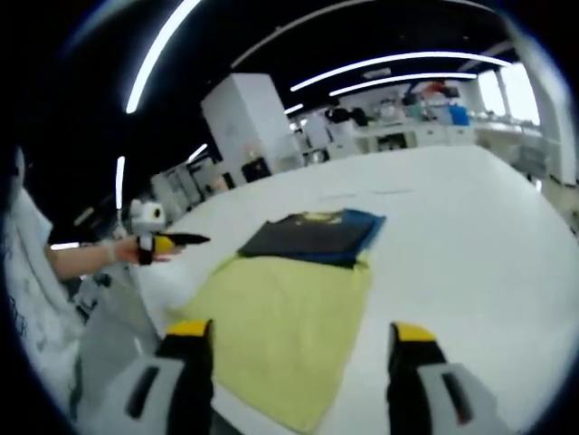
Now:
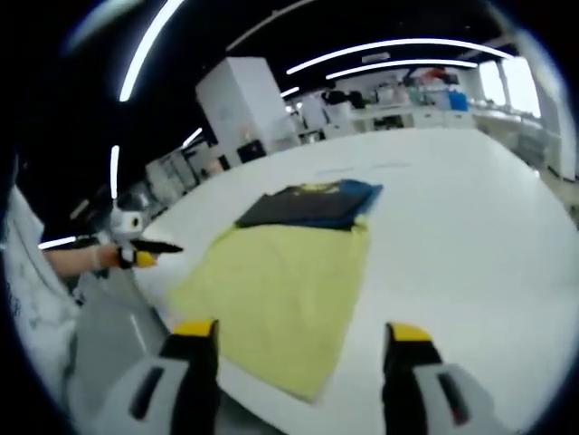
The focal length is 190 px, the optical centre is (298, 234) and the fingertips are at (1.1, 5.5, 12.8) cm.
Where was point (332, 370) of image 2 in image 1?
[332, 403]
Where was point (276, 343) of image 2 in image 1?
[274, 377]
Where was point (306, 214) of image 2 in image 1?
[308, 247]
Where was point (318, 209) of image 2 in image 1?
[320, 243]
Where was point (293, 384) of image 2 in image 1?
[291, 418]
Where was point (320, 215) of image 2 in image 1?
[322, 249]
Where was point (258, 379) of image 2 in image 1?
[255, 408]
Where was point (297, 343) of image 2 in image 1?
[295, 377]
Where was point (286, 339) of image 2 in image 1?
[284, 373]
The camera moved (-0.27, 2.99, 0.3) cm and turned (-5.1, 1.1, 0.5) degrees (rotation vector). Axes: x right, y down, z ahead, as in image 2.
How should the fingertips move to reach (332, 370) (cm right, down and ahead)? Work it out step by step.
In image 1: (332, 403)
Lens distortion: too large to triangulate
Depth by eye ≈ 13.8 cm
Right of the camera ≈ 3.1 cm
Down from the camera ≈ 12.4 cm
From the fingertips = (right, down, depth) - fingertips = (3.1, 12.4, 13.8) - (1.1, 5.5, 12.8) = (2.0, 6.9, 1.0) cm
Between the fingers? no
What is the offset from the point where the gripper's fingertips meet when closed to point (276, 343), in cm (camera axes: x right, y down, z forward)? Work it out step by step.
In image 1: (274, 377)
Lens distortion: too large to triangulate
Depth by eye ≈ 18.1 cm
Right of the camera ≈ -2.4 cm
Down from the camera ≈ 11.9 cm
From the fingertips = (right, down, depth) - fingertips = (-2.4, 11.9, 18.1) - (1.1, 5.5, 12.8) = (-3.5, 6.4, 5.3) cm
Between the fingers? no
